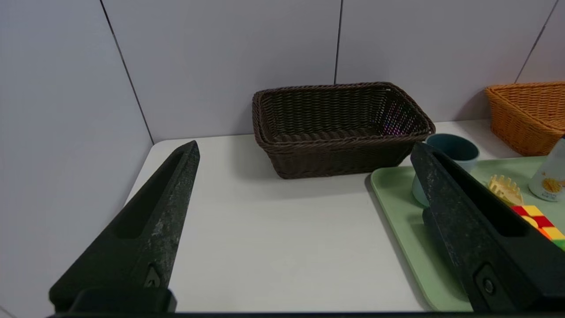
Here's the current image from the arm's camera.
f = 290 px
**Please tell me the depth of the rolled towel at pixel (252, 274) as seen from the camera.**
This image doesn't seem to have a rolled towel in it.

**What's the distance from my viewpoint to the dark brown basket at pixel (335, 128)?**
0.621 m.

**What's the distance to the spot at pixel (511, 88) from the camera position?**
0.601 m.

**Please report the distance between the lens and the spot at pixel (408, 21).**
0.514 m.

